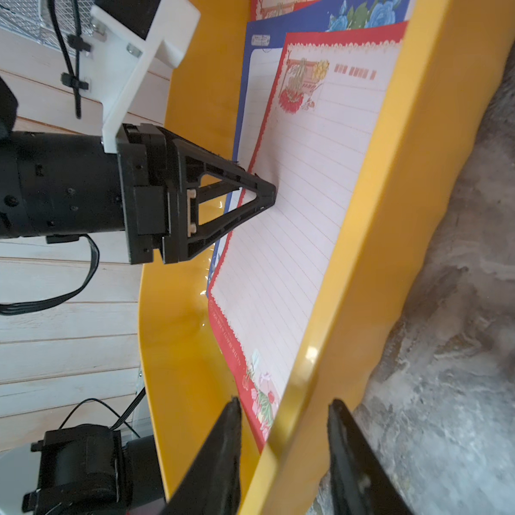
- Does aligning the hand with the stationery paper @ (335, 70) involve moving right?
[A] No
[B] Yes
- [B] Yes
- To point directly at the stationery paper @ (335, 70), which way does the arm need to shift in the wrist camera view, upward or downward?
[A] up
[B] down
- [A] up
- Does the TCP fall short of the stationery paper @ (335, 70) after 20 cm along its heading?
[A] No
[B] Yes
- [A] No
